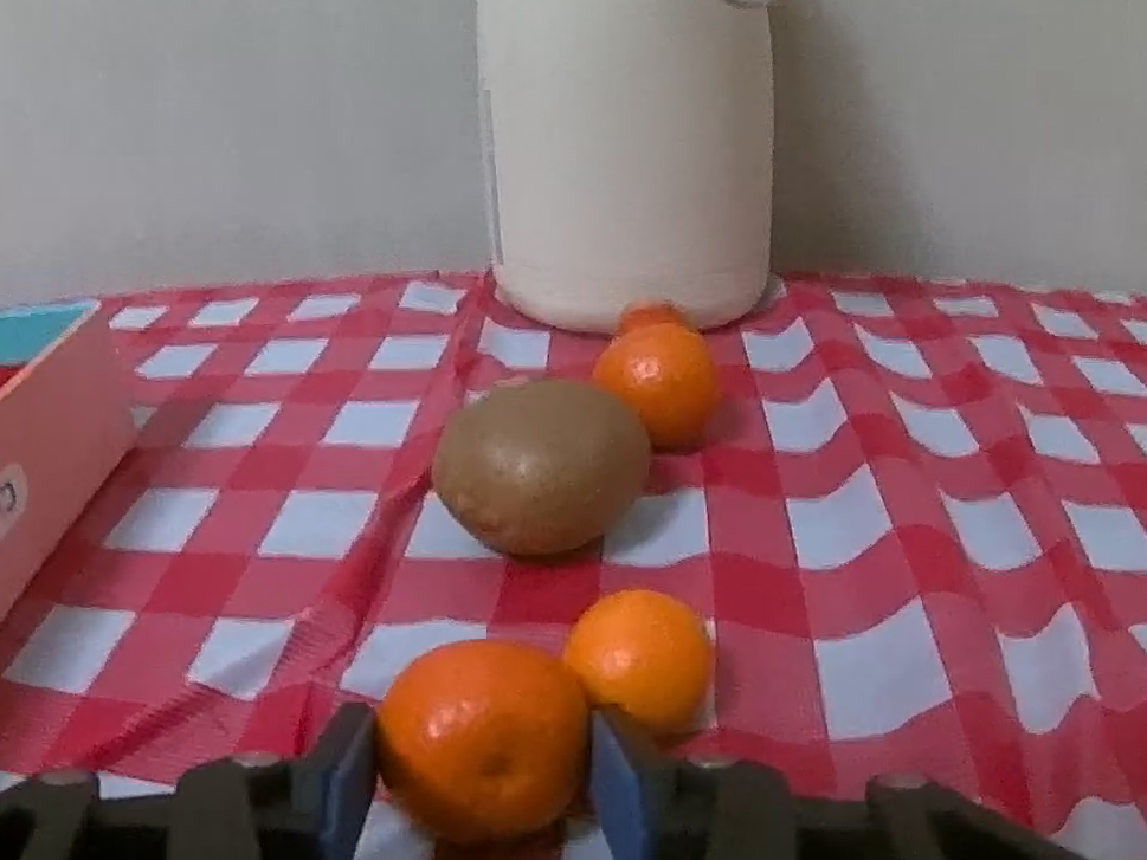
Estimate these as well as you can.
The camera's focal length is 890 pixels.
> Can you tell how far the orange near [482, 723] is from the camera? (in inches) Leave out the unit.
5.2
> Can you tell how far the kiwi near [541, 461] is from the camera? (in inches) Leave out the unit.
8.9
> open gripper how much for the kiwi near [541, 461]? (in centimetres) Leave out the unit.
5.3
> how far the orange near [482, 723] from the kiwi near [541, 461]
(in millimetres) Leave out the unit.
105
